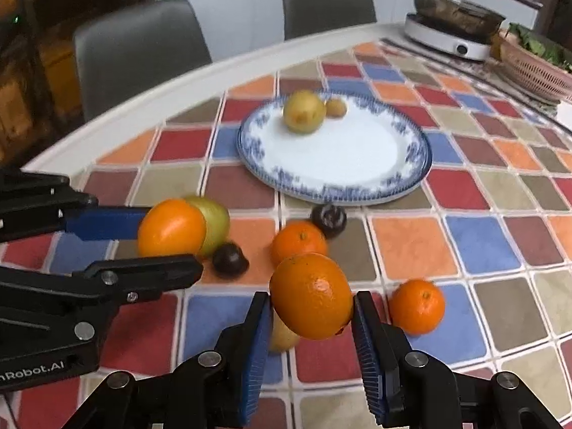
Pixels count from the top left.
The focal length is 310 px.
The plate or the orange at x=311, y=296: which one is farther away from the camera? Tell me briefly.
The plate.
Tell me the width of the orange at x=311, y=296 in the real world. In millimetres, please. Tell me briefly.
Approximately 30 mm.
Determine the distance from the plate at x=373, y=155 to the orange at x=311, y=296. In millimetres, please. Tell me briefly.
Close to 254 mm.
